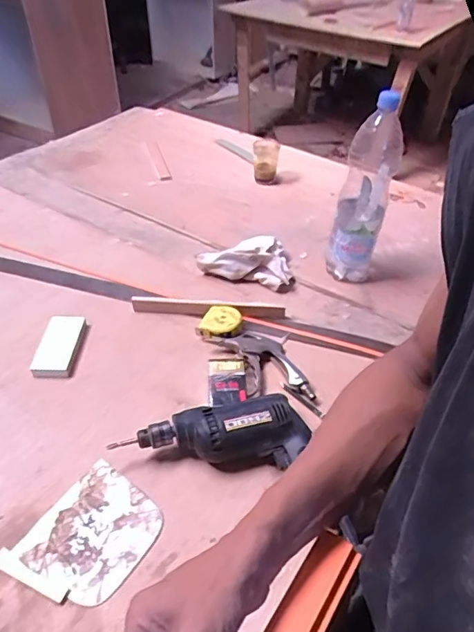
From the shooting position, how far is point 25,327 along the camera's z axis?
32.56 inches

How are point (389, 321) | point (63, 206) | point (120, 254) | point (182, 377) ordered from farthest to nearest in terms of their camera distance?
1. point (63, 206)
2. point (120, 254)
3. point (389, 321)
4. point (182, 377)

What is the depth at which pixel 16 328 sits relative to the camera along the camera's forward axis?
820 mm

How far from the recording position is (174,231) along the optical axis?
3.454ft

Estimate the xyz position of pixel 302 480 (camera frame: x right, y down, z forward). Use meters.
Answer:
(0.056, 0.140, 0.412)

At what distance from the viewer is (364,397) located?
452 mm

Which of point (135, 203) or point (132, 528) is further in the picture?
point (135, 203)

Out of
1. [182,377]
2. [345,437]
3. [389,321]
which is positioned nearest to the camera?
[345,437]

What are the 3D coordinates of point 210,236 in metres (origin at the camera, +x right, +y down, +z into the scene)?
(-0.058, -0.175, 1.064)

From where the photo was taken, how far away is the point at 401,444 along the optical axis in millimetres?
445

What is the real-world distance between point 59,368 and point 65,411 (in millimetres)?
86

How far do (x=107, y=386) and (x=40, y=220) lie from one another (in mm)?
510

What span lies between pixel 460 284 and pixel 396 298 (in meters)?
0.570

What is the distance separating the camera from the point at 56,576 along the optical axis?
1.794ft

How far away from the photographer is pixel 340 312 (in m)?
0.889

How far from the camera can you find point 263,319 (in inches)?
33.29

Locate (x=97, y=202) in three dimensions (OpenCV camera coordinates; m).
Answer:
(-0.322, -0.261, 1.123)

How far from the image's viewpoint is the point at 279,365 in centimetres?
76.9

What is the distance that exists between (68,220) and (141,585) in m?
0.790

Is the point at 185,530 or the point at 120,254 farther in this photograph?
the point at 120,254

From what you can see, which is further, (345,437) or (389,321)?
(389,321)

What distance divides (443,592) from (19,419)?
58.8 cm

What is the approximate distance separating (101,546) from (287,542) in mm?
282
